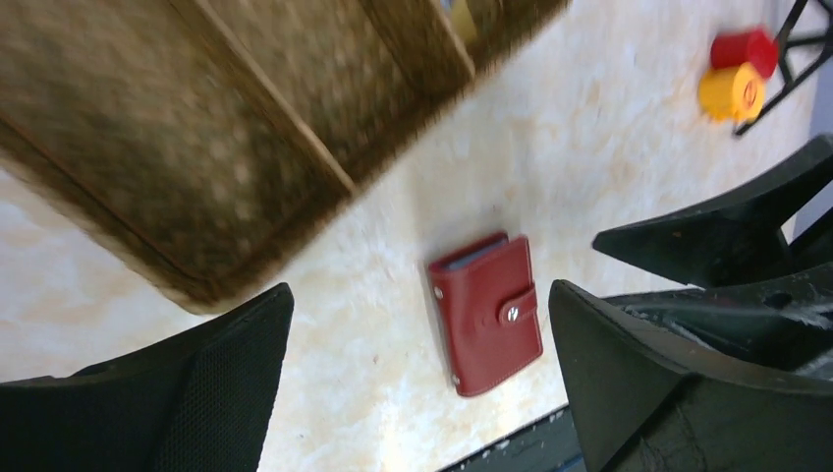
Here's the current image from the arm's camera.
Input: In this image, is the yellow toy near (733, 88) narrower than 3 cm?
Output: no
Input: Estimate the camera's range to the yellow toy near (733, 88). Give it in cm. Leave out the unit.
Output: 39.1
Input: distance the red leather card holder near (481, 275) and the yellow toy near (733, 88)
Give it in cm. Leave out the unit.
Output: 31.6
